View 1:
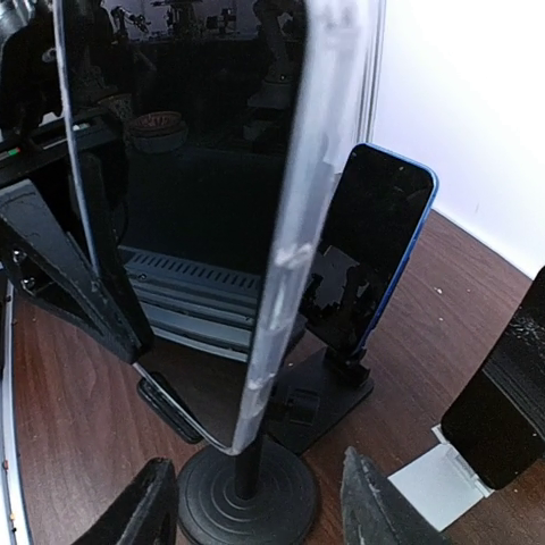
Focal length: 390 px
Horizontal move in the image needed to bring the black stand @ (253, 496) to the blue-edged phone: right.
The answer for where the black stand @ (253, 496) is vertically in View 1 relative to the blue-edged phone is down.
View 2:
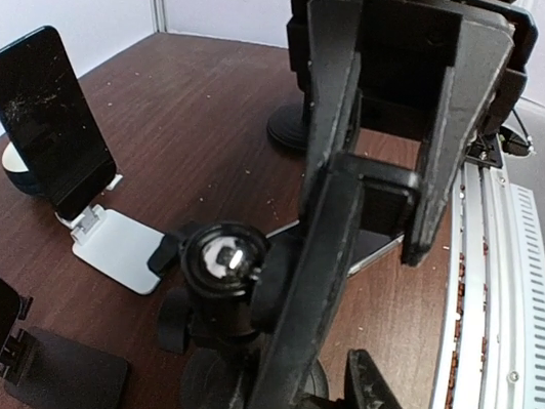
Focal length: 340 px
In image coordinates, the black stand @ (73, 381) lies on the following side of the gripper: left.
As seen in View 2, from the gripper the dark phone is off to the left.
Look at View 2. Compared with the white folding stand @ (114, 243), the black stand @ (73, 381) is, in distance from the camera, closer.
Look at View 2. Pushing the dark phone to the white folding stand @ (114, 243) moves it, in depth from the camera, farther
